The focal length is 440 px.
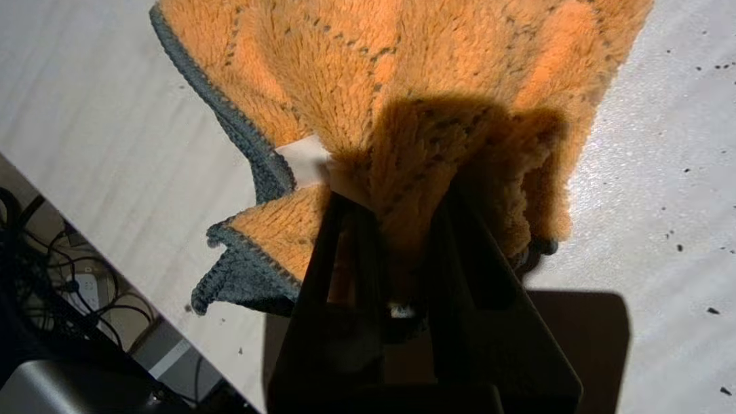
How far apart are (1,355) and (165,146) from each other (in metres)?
0.239

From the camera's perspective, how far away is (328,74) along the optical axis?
0.357 feet

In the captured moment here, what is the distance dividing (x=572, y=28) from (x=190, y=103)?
11.7 cm

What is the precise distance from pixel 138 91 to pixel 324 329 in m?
0.118

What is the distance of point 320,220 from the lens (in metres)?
0.116

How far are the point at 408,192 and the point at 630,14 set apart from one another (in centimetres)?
7.1

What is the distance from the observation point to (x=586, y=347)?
5.71 inches

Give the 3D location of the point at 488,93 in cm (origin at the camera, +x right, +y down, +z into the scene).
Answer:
(2.9, -2.7, 10.5)

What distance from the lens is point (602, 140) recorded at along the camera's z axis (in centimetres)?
13.9

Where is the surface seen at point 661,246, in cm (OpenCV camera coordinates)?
(9.2, 1.2, 13.8)

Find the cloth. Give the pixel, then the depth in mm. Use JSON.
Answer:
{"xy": [404, 50], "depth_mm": 106}

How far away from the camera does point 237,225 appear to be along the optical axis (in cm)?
12.0

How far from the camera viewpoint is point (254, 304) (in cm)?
13.0

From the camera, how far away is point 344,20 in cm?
10.7

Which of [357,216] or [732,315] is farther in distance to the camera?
[732,315]

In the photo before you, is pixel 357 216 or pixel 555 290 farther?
pixel 555 290

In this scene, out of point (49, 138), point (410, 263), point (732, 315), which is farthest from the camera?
point (49, 138)

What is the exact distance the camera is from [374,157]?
10.7 cm
